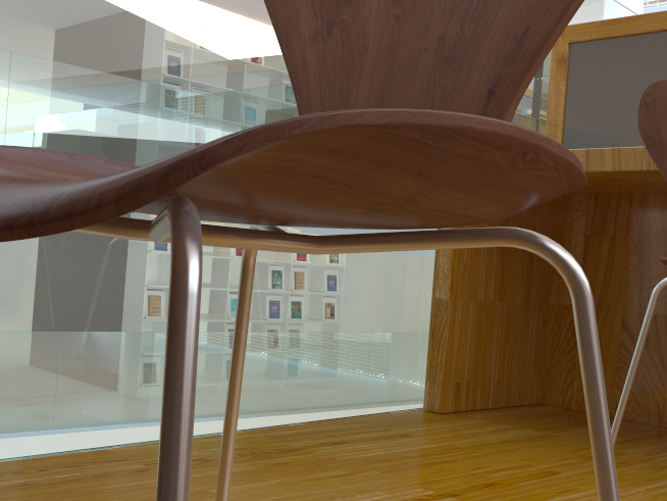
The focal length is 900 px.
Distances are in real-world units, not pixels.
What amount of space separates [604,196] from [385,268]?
69cm

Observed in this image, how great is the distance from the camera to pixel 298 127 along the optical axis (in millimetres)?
340

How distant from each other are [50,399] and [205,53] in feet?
2.13

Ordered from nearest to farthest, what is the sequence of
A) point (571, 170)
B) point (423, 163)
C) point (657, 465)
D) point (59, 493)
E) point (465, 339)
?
1. point (423, 163)
2. point (571, 170)
3. point (59, 493)
4. point (657, 465)
5. point (465, 339)

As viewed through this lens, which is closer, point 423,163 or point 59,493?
point 423,163

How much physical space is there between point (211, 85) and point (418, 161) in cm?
125

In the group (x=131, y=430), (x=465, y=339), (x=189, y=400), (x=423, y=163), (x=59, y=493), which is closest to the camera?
(x=189, y=400)

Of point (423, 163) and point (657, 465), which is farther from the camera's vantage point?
point (657, 465)

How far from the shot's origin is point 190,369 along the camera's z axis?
322 millimetres

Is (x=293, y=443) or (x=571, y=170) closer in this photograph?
(x=571, y=170)

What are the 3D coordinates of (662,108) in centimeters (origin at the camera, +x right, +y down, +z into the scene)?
(56, -24, 159)

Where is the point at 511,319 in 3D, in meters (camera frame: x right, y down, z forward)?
(0.45, 0.17, 2.32)

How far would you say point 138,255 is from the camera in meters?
1.48

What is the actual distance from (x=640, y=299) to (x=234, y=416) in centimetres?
173

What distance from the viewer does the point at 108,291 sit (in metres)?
1.44

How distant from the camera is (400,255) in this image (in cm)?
207

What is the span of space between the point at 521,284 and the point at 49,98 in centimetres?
139

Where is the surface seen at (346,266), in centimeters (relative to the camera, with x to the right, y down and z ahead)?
(3, 3, 192)

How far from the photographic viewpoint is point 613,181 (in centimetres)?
204

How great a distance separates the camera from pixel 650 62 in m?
2.36

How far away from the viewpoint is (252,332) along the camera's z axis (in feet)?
5.59

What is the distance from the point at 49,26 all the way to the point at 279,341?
2.45 feet

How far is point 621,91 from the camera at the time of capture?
240cm
